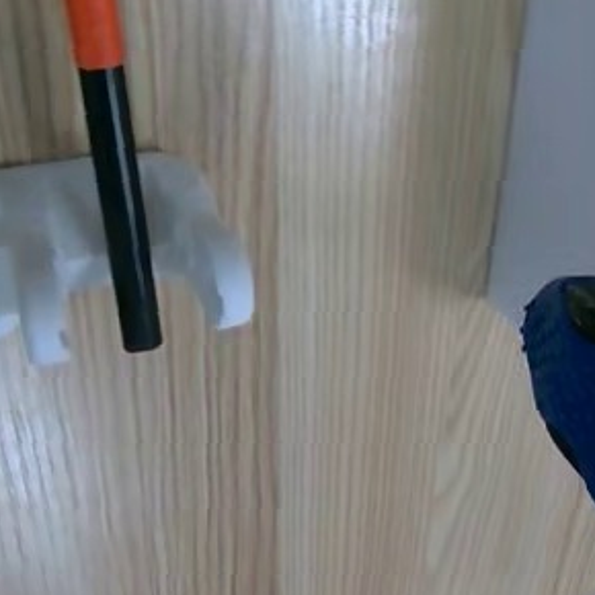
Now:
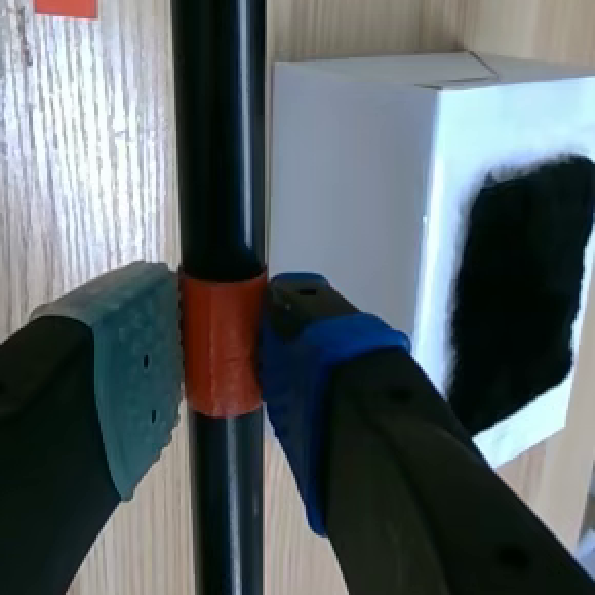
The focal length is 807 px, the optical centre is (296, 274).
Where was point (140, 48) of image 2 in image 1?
out of view
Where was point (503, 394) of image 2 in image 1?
out of view
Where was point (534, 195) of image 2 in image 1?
out of view
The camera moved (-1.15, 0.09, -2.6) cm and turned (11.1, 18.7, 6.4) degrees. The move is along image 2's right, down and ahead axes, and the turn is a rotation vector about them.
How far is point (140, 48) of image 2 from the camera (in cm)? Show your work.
Same point in image 1: out of view, so can't triangulate
Estimated depth ≈ 25.1 cm
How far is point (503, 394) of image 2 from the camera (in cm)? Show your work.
Same point in image 1: out of view, so can't triangulate
Estimated depth ≈ 29.1 cm
